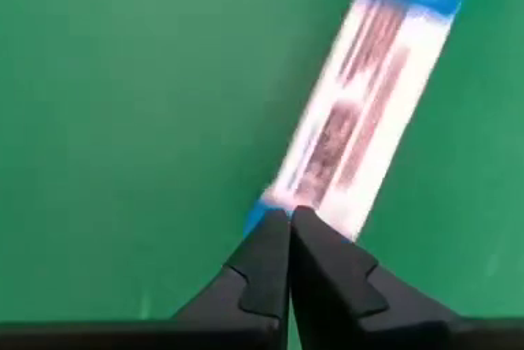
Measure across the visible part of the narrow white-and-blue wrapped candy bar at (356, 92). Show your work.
True span ≈ 3.0 cm
Endpoints: (320, 76), (411, 116)
Span in the image = √((411 − 320)² + (116 − 76)²) = 99 px
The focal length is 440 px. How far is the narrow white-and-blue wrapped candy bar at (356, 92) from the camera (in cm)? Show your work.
Depth = focal length × true span ÷ span in the image = 440 × 3.0 ÷ 99 = 13.3 cm
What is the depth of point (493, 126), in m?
0.142
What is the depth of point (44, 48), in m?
0.150
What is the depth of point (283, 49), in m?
0.146
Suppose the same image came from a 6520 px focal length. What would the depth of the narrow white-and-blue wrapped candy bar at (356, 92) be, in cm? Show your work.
Depth = focal length × true span ÷ span in the image = 6520 × 3.0 ÷ 99 = 197.6 cm
